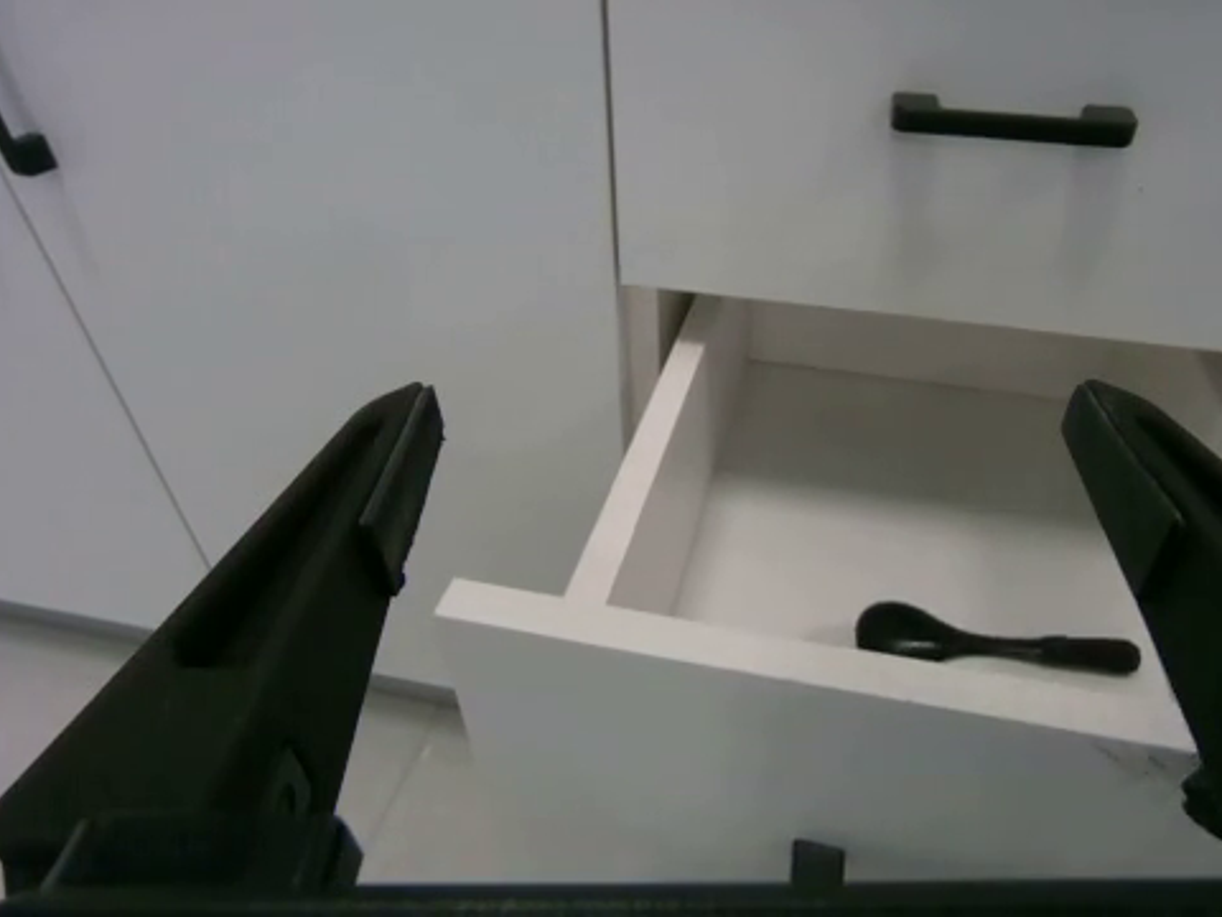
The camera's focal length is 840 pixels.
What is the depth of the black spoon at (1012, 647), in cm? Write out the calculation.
True size ≈ 16.0 cm
Edges: (856, 621), (1135, 668)
Apparent size = √((1135 - 856)² + (668 - 621)²) = 283 px
Depth = focal length · true size / apparent size = 840 · 16.0 / 283 = 47.5 cm
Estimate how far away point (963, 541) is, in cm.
55.7
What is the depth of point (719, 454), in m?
0.592
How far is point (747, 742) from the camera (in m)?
0.306
